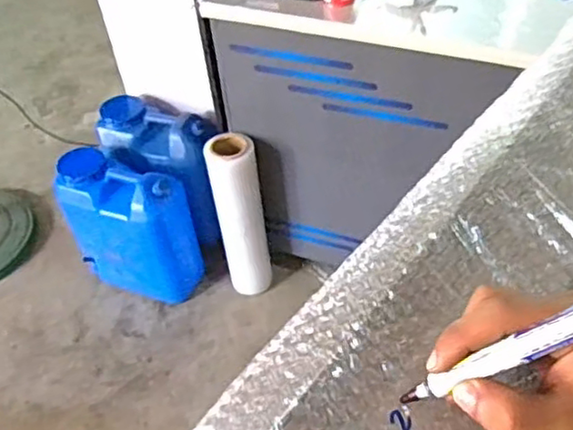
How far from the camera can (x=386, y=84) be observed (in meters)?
1.295

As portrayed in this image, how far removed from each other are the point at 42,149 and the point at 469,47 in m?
1.671

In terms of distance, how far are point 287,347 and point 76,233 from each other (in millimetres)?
1536

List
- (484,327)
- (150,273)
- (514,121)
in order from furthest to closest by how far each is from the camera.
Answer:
1. (150,273)
2. (514,121)
3. (484,327)

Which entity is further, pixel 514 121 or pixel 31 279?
pixel 31 279

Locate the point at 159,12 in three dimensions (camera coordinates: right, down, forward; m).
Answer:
(-0.313, -0.506, 1.612)

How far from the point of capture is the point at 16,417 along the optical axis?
1638mm

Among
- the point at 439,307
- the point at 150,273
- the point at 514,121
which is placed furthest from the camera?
the point at 150,273

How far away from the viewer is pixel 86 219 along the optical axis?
1.702 meters

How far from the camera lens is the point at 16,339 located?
179.2cm

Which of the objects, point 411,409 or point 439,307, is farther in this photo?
point 439,307

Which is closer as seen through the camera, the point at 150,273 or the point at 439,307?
the point at 439,307

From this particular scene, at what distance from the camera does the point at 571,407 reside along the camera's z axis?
29.4cm

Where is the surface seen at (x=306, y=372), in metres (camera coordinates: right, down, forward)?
(0.012, 0.083, 0.337)

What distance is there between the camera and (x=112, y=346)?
178.0 cm

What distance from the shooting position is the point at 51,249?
6.484 feet

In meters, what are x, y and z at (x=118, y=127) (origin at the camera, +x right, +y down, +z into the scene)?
(-0.445, -0.235, 1.744)

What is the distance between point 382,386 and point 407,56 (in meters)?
0.999

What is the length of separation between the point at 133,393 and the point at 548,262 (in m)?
1.421

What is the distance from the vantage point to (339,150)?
4.903 feet

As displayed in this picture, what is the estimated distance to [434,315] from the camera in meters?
0.372

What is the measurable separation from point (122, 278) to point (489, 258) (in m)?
1.517

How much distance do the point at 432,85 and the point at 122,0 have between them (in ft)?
2.778
